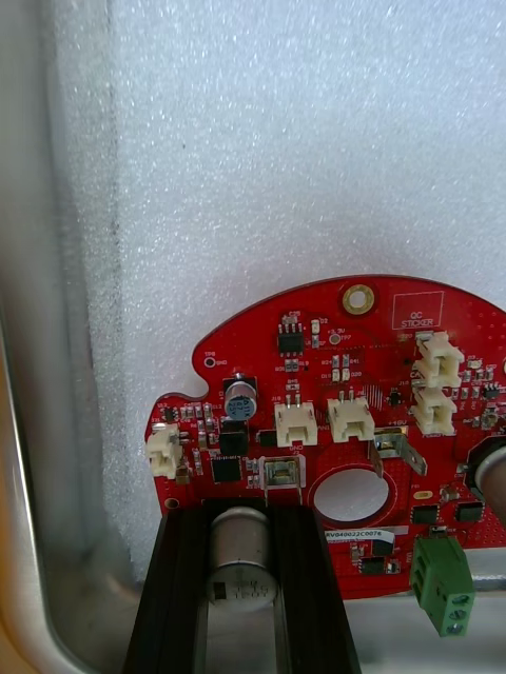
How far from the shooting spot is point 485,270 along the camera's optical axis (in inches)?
4.03

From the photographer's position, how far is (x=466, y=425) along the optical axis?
0.094 metres

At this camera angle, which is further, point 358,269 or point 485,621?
point 485,621

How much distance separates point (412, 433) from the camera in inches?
3.69

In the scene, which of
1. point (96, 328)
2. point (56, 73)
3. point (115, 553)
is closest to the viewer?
point (56, 73)

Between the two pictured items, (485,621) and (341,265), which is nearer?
(341,265)

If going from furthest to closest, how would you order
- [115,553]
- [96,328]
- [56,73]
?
[115,553]
[96,328]
[56,73]

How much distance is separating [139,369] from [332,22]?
87mm

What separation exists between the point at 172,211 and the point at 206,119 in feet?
0.067

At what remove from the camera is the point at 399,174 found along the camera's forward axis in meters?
0.093

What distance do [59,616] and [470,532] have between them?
0.354ft

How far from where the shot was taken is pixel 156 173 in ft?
0.293

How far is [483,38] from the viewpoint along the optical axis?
0.278 feet

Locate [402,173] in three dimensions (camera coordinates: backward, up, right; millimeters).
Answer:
(-93, 35, 36)

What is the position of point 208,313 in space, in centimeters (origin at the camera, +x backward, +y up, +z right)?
(-10.1, 0.3, -0.8)

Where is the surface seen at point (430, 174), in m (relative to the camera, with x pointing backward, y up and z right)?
(-0.093, 0.035, 0.043)

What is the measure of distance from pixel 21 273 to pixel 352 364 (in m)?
0.069

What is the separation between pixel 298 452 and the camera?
0.313ft

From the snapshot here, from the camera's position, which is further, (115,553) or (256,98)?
(115,553)

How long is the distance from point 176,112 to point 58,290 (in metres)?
0.046

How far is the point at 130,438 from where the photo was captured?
112mm

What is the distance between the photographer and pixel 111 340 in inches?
4.00

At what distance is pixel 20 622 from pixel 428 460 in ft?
0.349
